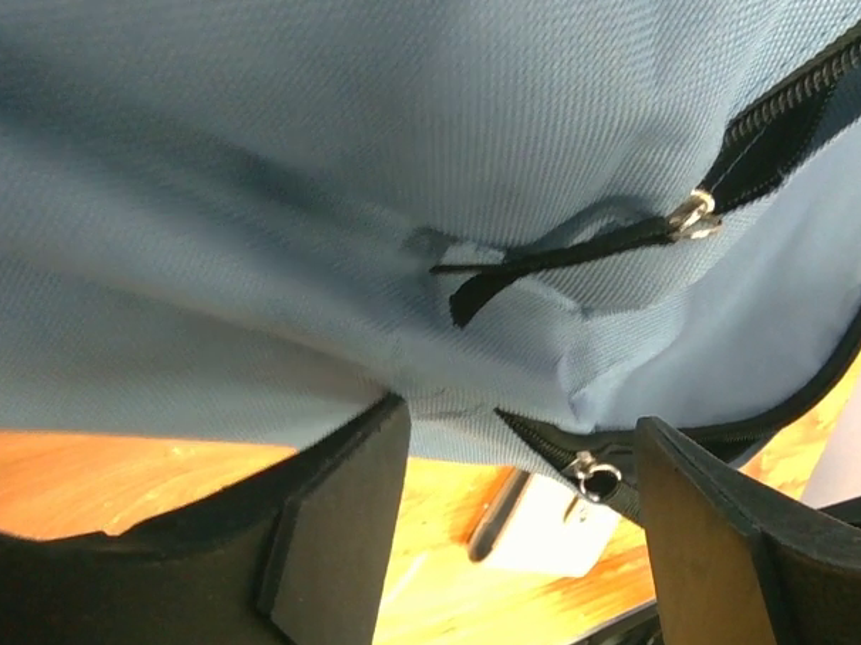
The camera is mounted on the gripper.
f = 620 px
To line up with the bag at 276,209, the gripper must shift left.
